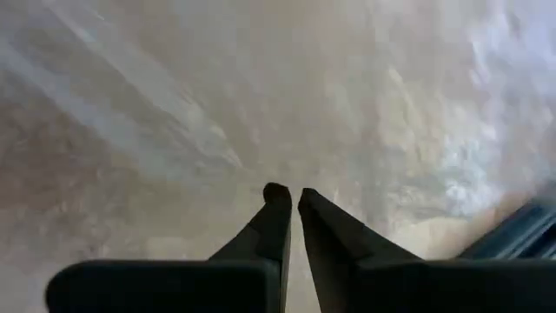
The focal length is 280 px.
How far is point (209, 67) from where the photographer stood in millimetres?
105

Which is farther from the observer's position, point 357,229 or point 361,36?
point 361,36

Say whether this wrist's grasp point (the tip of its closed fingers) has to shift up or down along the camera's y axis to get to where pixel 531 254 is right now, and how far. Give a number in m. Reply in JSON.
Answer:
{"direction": "down", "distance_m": 0.074}

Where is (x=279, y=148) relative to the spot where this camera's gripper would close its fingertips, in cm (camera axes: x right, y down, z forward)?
(-1.0, -2.3, 2.0)

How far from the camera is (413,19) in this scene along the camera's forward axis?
15.1 cm

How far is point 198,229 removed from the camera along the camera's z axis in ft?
0.389

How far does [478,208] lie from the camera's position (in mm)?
241

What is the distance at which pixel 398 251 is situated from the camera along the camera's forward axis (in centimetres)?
6.1

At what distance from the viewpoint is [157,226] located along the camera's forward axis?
110 mm

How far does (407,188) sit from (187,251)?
0.463 ft

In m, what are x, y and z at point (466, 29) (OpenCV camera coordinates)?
(0.119, -0.081, 0.175)

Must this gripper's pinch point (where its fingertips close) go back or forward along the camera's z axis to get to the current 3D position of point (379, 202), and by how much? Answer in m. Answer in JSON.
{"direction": "forward", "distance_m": 0.064}

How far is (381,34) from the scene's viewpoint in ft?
0.467

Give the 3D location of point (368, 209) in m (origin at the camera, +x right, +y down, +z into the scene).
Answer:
(0.055, 0.032, 0.170)

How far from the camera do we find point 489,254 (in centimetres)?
24.3

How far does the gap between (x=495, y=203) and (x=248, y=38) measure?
272 millimetres

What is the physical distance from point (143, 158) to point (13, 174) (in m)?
0.036

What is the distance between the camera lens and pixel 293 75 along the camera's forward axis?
12.3 cm

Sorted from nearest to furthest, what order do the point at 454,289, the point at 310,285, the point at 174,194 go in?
1. the point at 454,289
2. the point at 174,194
3. the point at 310,285

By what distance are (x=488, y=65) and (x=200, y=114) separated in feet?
0.676

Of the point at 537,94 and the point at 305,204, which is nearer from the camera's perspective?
the point at 305,204

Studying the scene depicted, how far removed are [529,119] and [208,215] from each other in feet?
0.958

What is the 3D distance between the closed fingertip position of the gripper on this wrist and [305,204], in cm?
1.3

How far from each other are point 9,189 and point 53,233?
0.019 metres

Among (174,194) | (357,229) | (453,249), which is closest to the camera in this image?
(357,229)

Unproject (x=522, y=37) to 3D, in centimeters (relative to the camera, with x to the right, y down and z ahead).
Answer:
(18.4, -9.0, 21.0)

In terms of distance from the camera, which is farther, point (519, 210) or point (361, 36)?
point (519, 210)
